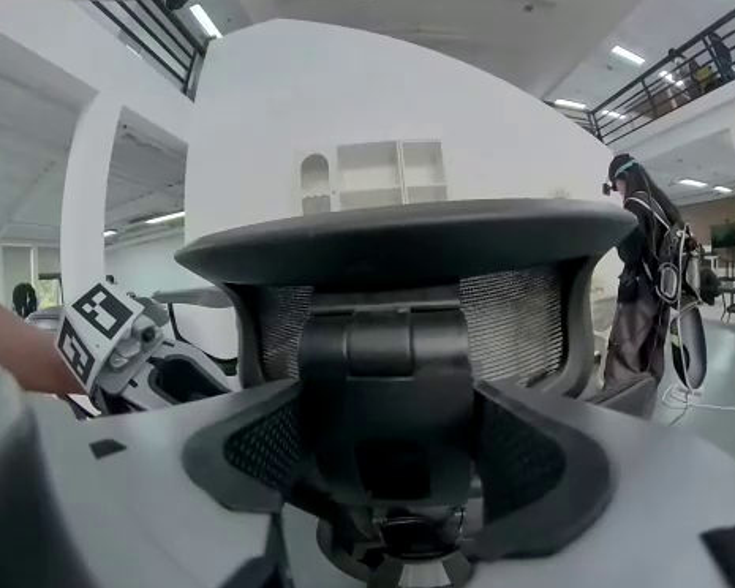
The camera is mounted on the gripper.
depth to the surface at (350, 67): 1.44 meters
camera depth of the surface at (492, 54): 3.13 meters
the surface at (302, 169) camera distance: 1.40 meters
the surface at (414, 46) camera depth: 1.39 meters
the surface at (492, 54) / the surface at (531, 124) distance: 4.19 meters
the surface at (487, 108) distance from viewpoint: 1.41 meters
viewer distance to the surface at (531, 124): 1.40 meters
